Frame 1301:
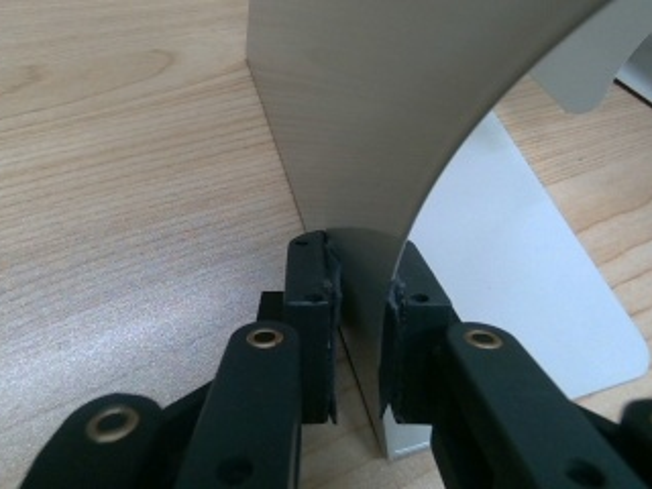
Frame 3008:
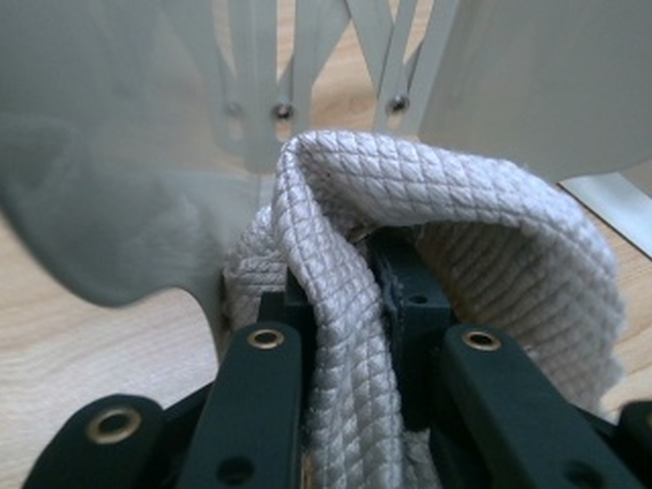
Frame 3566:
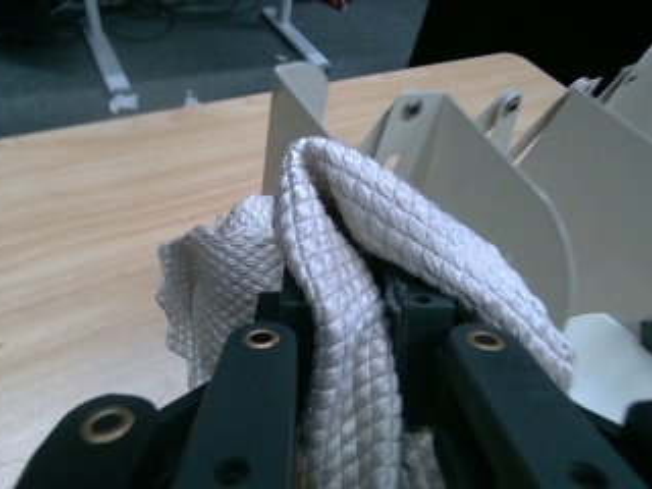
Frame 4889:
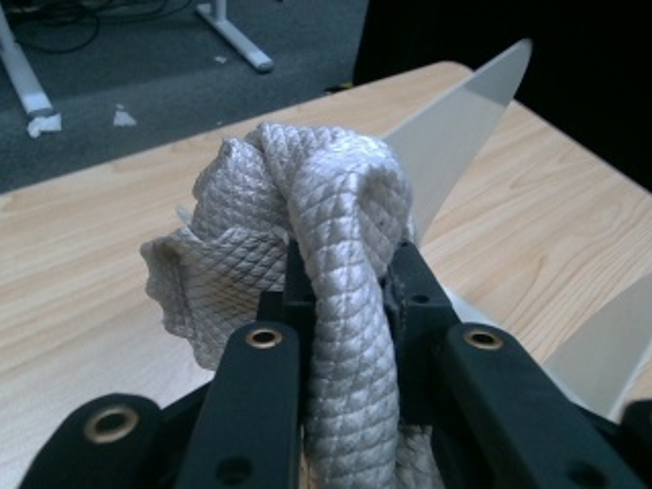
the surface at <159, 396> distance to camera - 22.3 cm
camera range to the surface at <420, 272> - 9.0 cm
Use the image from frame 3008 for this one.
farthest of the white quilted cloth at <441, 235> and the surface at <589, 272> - The white quilted cloth at <441, 235>
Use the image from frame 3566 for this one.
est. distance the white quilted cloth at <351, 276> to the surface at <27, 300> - 24.3 cm
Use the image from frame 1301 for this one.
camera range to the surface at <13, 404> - 8.7 cm
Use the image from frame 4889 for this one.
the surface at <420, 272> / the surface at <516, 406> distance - 3.6 cm
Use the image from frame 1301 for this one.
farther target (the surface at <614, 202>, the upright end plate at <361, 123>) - The surface at <614, 202>
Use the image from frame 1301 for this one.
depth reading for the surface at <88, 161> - 12.0 cm
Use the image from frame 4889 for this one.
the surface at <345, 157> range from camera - 9.0 cm
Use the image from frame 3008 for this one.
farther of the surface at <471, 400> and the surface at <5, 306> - The surface at <5, 306>
